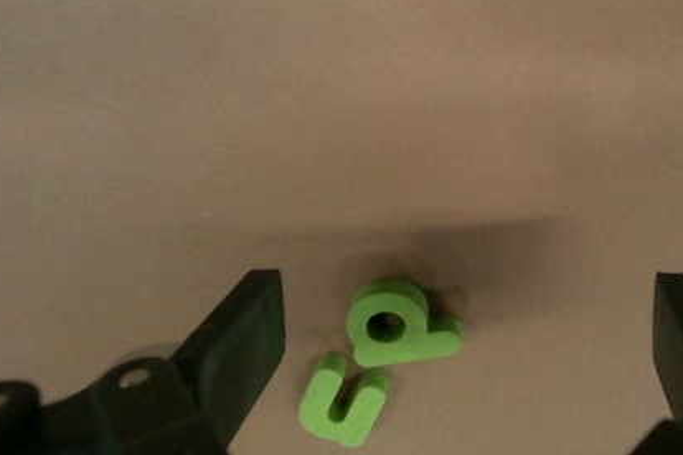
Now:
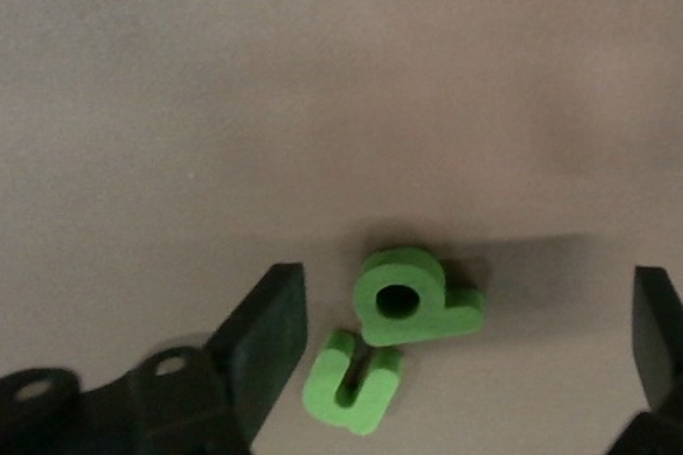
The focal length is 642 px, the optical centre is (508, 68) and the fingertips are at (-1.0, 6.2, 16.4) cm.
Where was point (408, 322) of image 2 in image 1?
[394, 345]
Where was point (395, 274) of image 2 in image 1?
[384, 303]
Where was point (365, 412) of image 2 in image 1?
[354, 427]
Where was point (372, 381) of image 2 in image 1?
[361, 398]
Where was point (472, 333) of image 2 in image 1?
[451, 353]
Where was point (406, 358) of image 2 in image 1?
[392, 376]
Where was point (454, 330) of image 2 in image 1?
[435, 352]
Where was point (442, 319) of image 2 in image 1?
[424, 342]
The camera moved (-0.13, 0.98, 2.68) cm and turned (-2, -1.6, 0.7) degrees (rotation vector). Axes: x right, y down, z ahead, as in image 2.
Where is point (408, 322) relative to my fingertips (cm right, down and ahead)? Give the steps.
Same point in image 1: (394, 345)
Lens distortion: small
Without the rotation = (394, 345) rotated by (2, 1.6, -0.7) degrees = (417, 319)
Parallax in x = 417 - 408 = 9 px, too small to triangulate
Estimated depth ≈ 16.6 cm
Right of the camera = (x - centre x) · depth / focal length = (408 - 508) · 16.6 / 642 = -2.6 cm
Down from the camera = (y - centre y) · depth / focal length = (322 - 68) · 16.6 / 642 = 6.6 cm
From the fingertips = (right, down, depth) - fingertips = (-2.6, 6.6, 16.6) - (-1.0, 6.2, 16.4) = (-1.6, 0.4, 0.2) cm
Between the fingers? yes
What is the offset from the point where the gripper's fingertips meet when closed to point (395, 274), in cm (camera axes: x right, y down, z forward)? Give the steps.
Same point in image 1: (384, 303)
Lens distortion: small
Without the rotation = (384, 303) rotated by (2, 1.6, -0.7) degrees = (407, 278)
Parallax in x = 407 - 395 = 12 px
Pixels from centre = 407 - 508 = -101 px
Depth = (focal length · move right - pixels from centre · move ahead) / parallax = (642 · (-0.13) - (-101) · 2.68) / 12 = (-83.46 - (-270.68)) / 12 = 187.22 / 12 = 15.6 cm
Right of the camera = (x - centre x) · depth / focal length = (395 - 508) · 15.6 / 642 = -2.7 cm
Down from the camera = (y - centre y) · depth / focal length = (274 - 68) · 15.6 / 642 = 5.0 cm
From the fingertips = (right, down, depth) - fingertips = (-2.7, 5.0, 15.6) - (-1.0, 6.2, 16.4) = (-1.7, -1.2, -0.8) cm
Between the fingers? maybe
